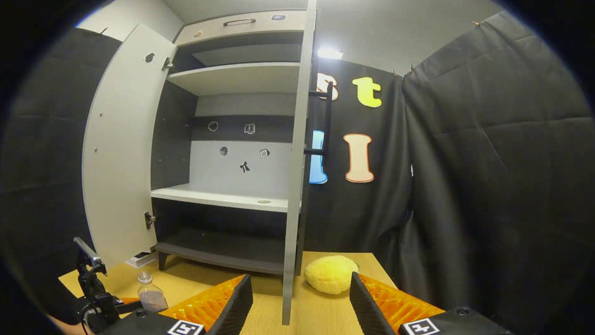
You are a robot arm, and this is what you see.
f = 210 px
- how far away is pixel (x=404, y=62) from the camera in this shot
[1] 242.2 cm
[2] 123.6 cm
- 2
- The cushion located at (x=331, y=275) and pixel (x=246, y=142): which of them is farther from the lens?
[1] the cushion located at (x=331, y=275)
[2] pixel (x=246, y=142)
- 2
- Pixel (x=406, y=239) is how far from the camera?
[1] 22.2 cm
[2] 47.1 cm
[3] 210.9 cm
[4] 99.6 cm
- 4
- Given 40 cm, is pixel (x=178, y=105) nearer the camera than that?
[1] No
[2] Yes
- 1
